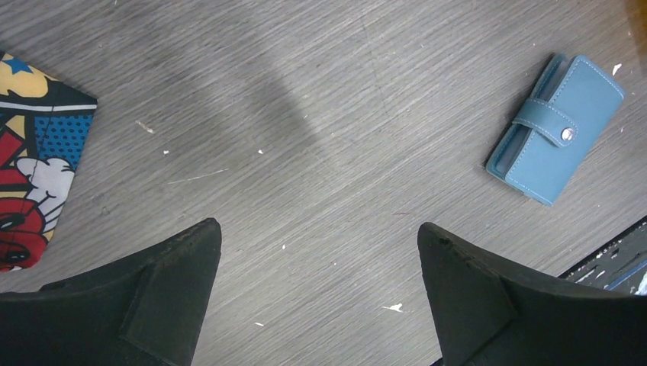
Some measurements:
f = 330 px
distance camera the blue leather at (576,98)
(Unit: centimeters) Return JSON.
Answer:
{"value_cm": 24.4}
